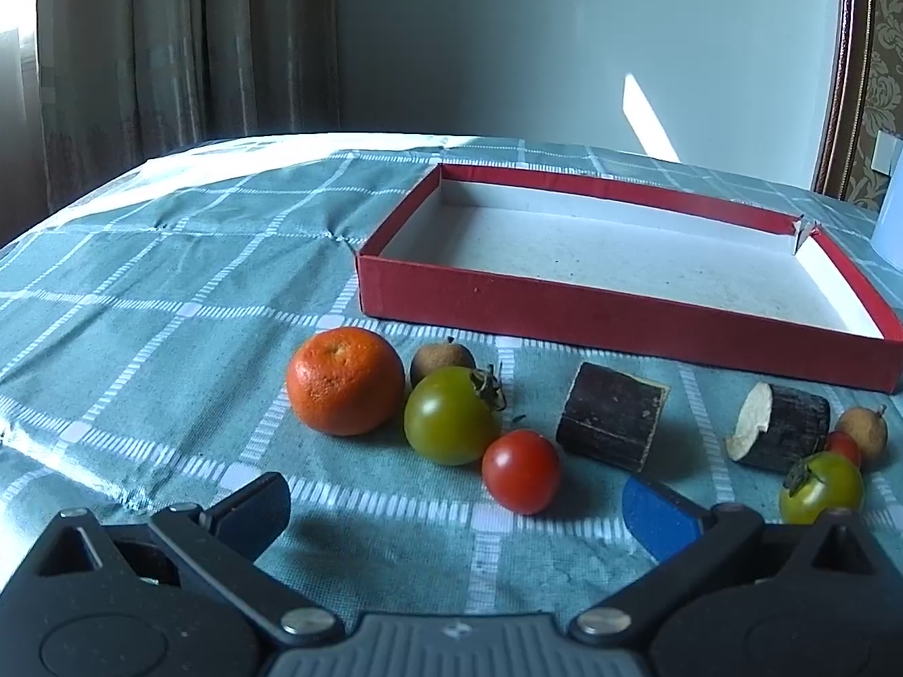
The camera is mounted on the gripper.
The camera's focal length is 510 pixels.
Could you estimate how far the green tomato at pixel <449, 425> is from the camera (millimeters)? 161 mm
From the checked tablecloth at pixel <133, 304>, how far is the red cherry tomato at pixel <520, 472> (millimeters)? 252 mm
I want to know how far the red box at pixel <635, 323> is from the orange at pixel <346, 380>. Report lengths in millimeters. 133 mm
